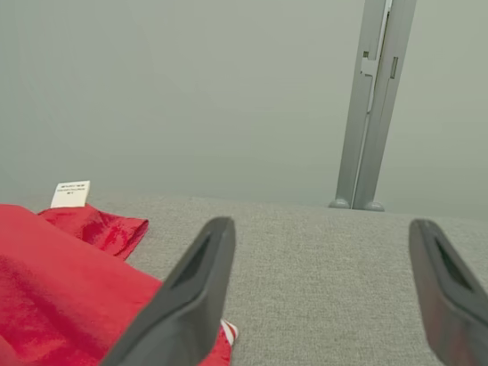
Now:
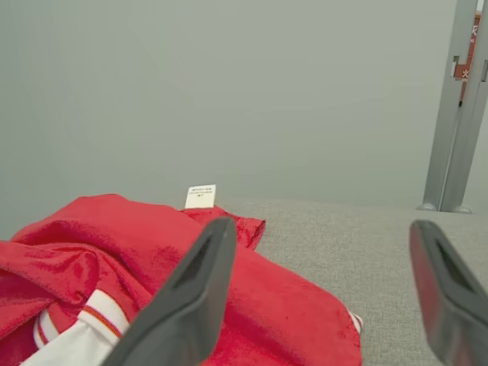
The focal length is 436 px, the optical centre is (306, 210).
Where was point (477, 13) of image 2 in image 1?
[387, 10]
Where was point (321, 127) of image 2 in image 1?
[230, 120]
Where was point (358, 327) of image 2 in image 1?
[231, 337]
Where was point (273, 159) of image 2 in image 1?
[180, 153]
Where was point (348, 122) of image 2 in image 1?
[258, 115]
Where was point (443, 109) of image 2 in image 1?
[353, 105]
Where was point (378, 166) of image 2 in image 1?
[290, 162]
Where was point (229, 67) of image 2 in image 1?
[128, 52]
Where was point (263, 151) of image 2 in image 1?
[168, 144]
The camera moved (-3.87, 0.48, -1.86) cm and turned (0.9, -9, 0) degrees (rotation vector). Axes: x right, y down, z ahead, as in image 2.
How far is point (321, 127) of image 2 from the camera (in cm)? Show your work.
In image 1: (230, 120)
Lens distortion: small
With the camera's turn undone = (230, 120) rotated by (-0.9, 9, 0) degrees = (299, 128)
Disparity in x = 299 − 321 = -22 px
Pixels from centre = 299 − 306 = -7 px
Depth = (focal length × move right − pixels from centre × move ahead) / disparity = (436 × (-3.87) − (-7) × (-1.86)) / (-22) = (-1687.32 − 13.02) / (-22) = -1700.34 / (-22) = 77.3 cm
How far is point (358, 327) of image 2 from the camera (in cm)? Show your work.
In image 1: (231, 337)
Lens distortion: small
With the camera's turn undone = (231, 337) rotated by (-0.9, 9, 0) degrees = (300, 343)
Disparity in x = 300 − 358 = -58 px
Pixels from centre = 300 − 306 = -6 px
Depth = (focal length × move right − pixels from centre × move ahead) / disparity = (436 × (-3.87) − (-6) × (-1.86)) / (-58) = (-1687.32 − 11.16) / (-58) = -1698.48 / (-58) = 29.3 cm
